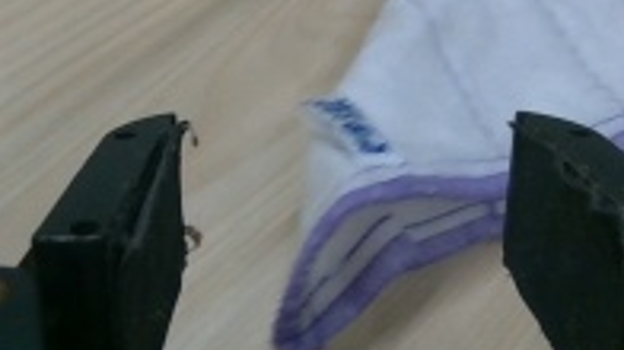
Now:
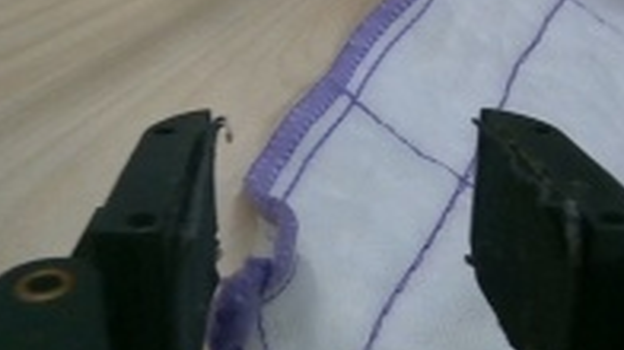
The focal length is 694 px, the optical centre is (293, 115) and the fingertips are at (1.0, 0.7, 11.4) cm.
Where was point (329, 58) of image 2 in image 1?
[344, 13]
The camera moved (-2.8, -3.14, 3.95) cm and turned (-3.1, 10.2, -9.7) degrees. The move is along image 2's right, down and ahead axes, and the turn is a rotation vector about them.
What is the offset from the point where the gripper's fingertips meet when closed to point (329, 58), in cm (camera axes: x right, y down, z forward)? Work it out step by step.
Match in image 1: (344, 13)
Lens distortion: small
Corrected for the turn = (344, 13) rotated by (3.1, -10.2, 9.7) degrees = (240, -26)
Shift in x = 240 - 329 = -89 px
Pixels from centre = 240 - 293 = -53 px
Depth = (focal length * move right - pixels from centre * move ahead) / shift = (694 * (-2.8) - (-53) * 3.95) / (-89) = (-1943.2 - (-209.35)) / (-89) = -1733.85 / (-89) = 19.5 cm
Right of the camera = (x - centre x) * depth / focal length = (329 - 293) * 19.5 / 694 = 1.0 cm
Down from the camera = (y - centre y) * depth / focal length = (58 - 115) * 19.5 / 694 = -1.6 cm
Offset = (right, down, depth) - fingertips = (1.0, -1.6, 19.5) - (1.0, 0.7, 11.4) = (0.0, -2.3, 8.1) cm
Is that point where the fingertips would close? no
